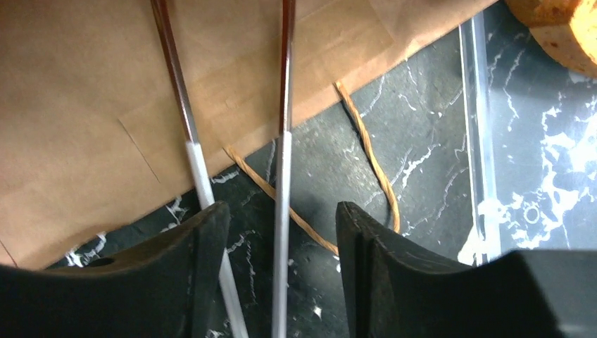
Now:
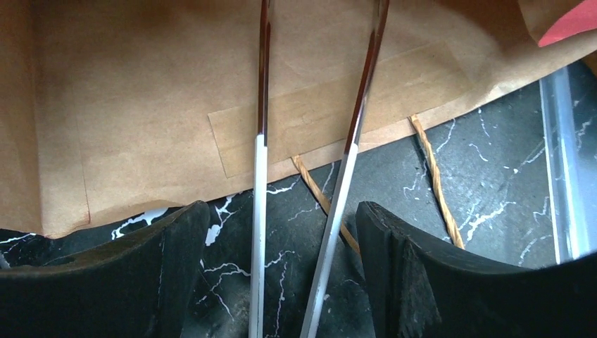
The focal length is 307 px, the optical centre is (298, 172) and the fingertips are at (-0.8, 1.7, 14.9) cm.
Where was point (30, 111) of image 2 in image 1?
out of view
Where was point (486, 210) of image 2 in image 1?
[416, 156]
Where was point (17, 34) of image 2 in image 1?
out of view
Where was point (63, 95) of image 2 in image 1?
out of view
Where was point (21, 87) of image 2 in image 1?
out of view
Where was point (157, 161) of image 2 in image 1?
[75, 183]
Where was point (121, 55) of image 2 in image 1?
out of view
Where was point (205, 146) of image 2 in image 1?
[127, 154]
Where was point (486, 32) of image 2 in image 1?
out of view
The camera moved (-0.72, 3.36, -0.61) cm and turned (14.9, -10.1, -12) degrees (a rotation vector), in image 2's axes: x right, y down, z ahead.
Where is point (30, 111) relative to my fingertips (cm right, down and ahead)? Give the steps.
Same point in image 1: out of view, so can't triangulate
Depth by eye ≈ 18.3 cm
Right of the camera ≈ -16.3 cm
Down from the camera ≈ -3.7 cm
Offset = (right, down, depth) - fingertips = (-16.3, -3.7, 18.3) - (-0.8, 1.7, 14.9) = (-15.5, -5.4, 3.4) cm
If I closed now, would that point be between the fingertips? no
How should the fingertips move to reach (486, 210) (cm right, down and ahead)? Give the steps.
Same point in image 1: (416, 156)
Lens distortion: small
With the camera's turn undone = (416, 156) rotated by (-14.9, 10.1, 12) degrees = (480, 273)
Parallax in y = 273 - 210 = 63 px
Pixels from centre = 273 - 172 = 101 px
Depth = (focal length * move down - pixels from centre * move ahead) / parallax = (307 * 3.36 - 101 * (-0.61)) / 63 = (1031.52 - (-61.61)) / 63 = 1093.13 / 63 = 17.4 cm
Right of the camera = (x - centre x) * depth / focal length = (486 - 298) * 17.4 / 307 = 10.7 cm
Down from the camera = (y - centre y) * depth / focal length = (210 - 172) * 17.4 / 307 = 2.2 cm
Offset = (right, down, depth) - fingertips = (10.7, 2.2, 17.4) - (-0.8, 1.7, 14.9) = (11.5, 0.5, 2.5) cm
If I closed now, would that point be between the fingertips? no
